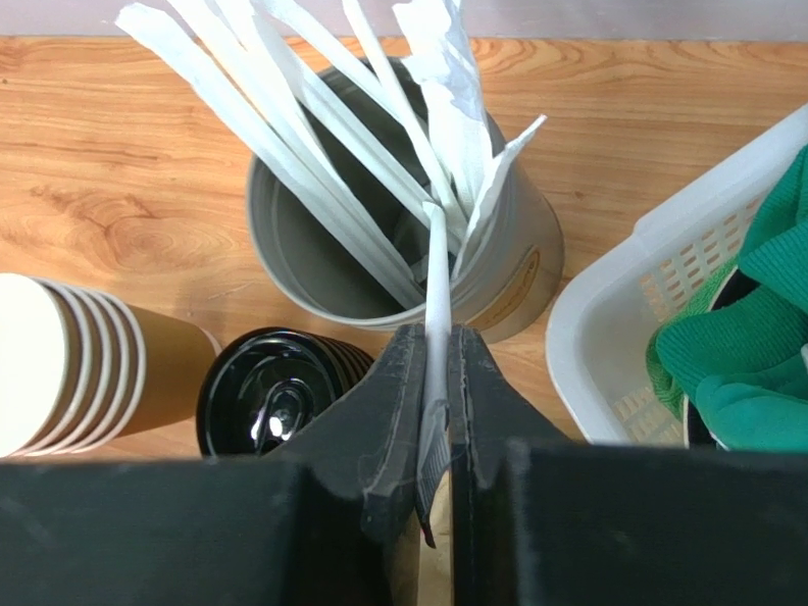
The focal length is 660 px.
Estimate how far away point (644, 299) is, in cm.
27.9
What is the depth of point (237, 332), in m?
0.438
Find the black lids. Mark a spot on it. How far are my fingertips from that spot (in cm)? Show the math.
Where the fingertips would meet: at (431, 341), depth ~ 14.9 cm
Black lids: at (273, 392), depth ~ 34.9 cm
Ahead = object depth - fingertip depth = 34.9 - 14.9 = 20.0 cm
Right of the fingertips ~ -8.4 cm
Down from the fingertips ~ 5.0 cm
Total distance = sqrt(ahead**2 + right**2 + down**2) = sqrt(20.0**2 + (-8.4)**2 + 5.0**2) = 22.3 cm
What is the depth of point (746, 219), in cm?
26.8
